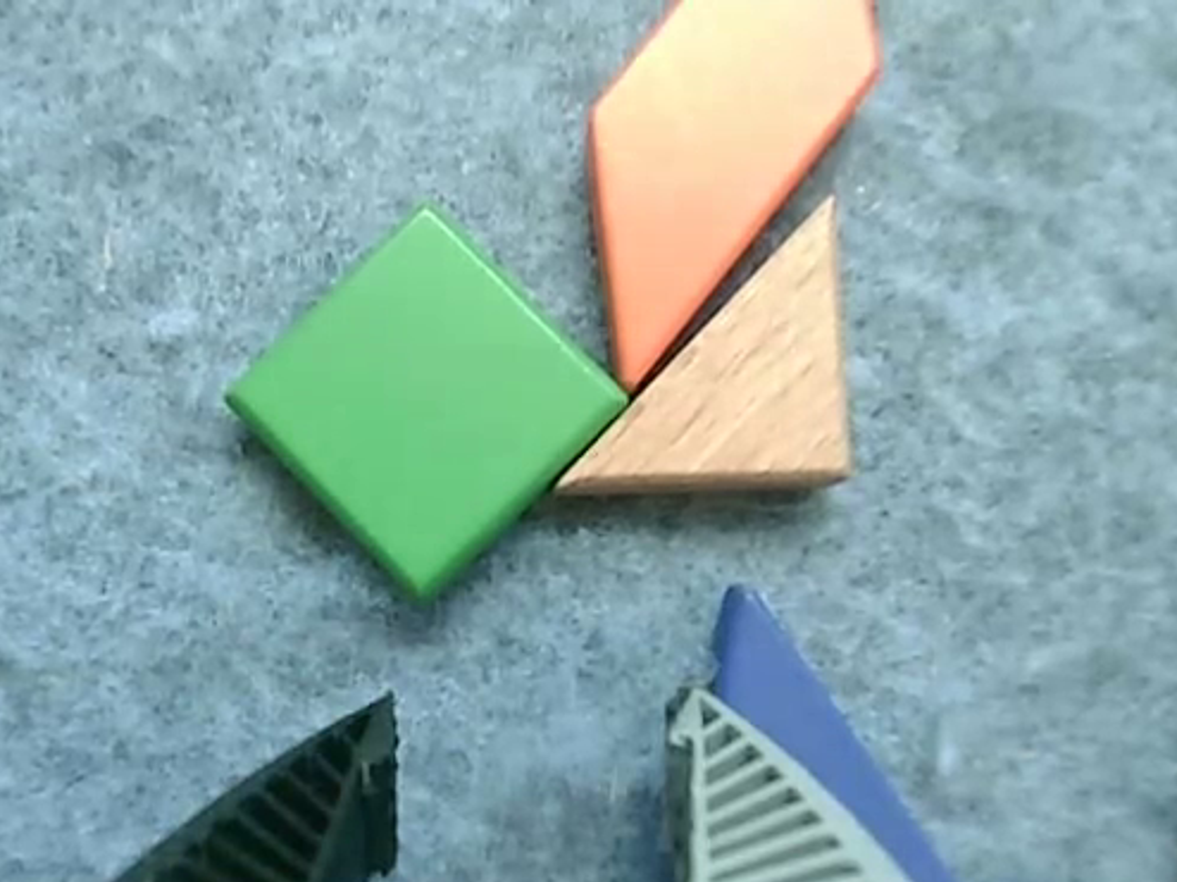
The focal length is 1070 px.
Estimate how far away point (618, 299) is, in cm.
12.9
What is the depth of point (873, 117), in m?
0.138
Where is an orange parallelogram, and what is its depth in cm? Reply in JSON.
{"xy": [720, 156], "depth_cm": 12.9}
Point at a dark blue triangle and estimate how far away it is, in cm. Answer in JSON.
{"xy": [827, 740], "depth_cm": 12.3}
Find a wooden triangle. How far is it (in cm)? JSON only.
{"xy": [744, 396], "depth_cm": 12.7}
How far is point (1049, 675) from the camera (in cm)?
13.2
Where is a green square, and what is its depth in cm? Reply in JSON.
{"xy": [422, 396], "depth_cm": 12.8}
